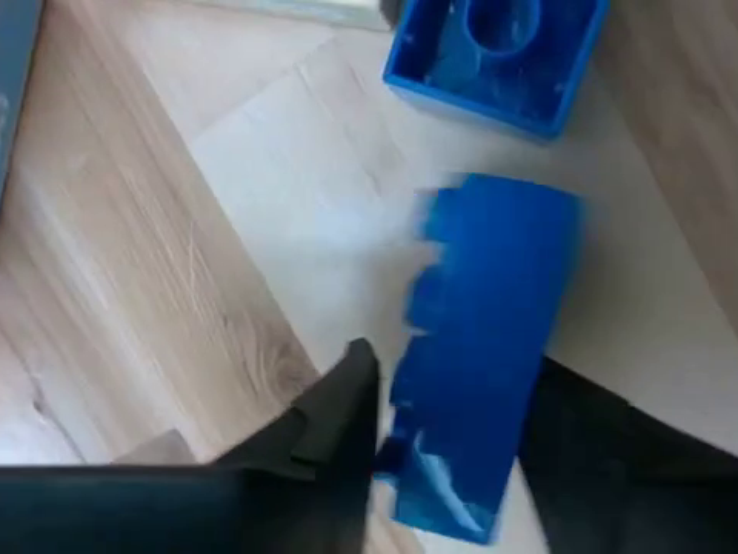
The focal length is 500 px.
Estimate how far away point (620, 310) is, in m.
0.107
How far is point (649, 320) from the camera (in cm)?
10.6
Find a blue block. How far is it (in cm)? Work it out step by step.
Location: (503, 222)
Opposite edges: (411, 340), (538, 371)
Size in the image = √((538 − 411)² + (371 − 340)²) = 131 px
Physical size ≈ 2.1 cm
Depth = focal length × physical size ÷ size in the image = 500 × 2.1 ÷ 131 = 8.0 cm
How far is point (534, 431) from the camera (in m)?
0.087
